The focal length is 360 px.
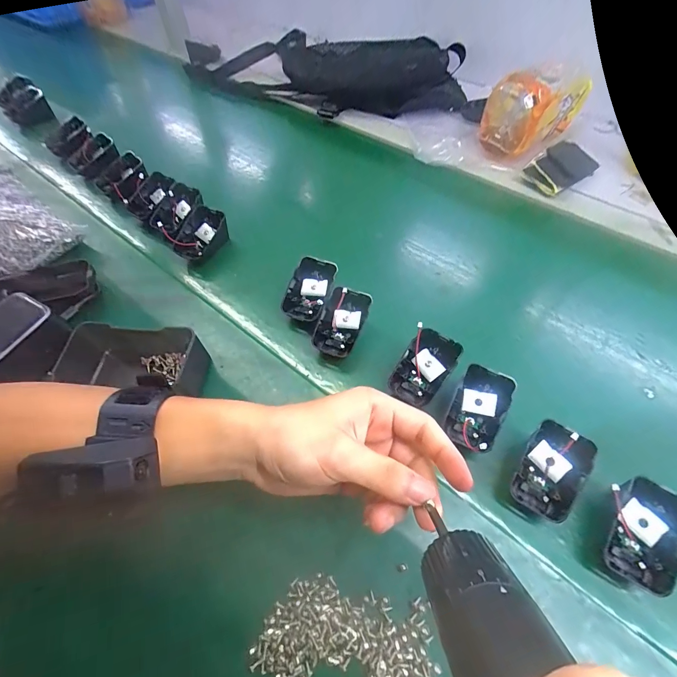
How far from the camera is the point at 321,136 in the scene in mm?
674

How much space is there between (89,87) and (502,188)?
685mm

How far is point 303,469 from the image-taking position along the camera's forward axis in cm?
19.9

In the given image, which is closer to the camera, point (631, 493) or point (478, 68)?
point (631, 493)

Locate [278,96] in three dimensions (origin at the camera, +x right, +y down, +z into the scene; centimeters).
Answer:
(-10.8, -43.8, 64.4)

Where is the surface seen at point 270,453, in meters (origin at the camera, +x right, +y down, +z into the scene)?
(-0.039, 0.066, 0.205)

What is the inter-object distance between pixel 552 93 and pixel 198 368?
55.8 cm

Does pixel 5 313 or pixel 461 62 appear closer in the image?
pixel 5 313

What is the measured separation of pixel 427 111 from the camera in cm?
59.7

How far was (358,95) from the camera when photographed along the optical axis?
58.7 cm

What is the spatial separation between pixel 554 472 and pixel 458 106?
0.616m

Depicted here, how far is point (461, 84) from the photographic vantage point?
2.141 feet

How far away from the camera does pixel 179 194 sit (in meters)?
0.461

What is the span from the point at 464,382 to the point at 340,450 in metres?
0.164

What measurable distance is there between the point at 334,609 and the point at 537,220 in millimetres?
533

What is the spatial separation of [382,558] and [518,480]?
125 mm

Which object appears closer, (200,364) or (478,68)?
(200,364)

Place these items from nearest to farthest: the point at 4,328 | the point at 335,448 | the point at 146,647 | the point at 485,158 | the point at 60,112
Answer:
the point at 335,448, the point at 146,647, the point at 4,328, the point at 485,158, the point at 60,112

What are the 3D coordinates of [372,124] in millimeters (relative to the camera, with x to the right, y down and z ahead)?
(57, -358, 596)

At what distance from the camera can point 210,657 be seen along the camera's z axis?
0.246 meters

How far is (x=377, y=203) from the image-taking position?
2.781ft

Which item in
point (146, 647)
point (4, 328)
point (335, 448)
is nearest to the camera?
point (335, 448)

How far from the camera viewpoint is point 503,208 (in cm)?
54.7
